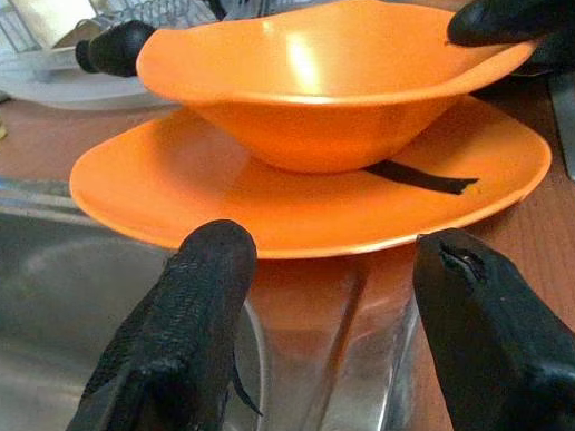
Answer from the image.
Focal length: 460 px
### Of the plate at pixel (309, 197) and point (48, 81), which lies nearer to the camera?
Should be the plate at pixel (309, 197).

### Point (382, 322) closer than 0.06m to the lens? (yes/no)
No

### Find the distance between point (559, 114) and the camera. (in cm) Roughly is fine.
Looks like 27cm.

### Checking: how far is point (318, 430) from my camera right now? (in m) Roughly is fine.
Roughly 0.13m from the viewpoint.

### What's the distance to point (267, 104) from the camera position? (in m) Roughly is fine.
Estimated at 0.15m.

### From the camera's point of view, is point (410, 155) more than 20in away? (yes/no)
No

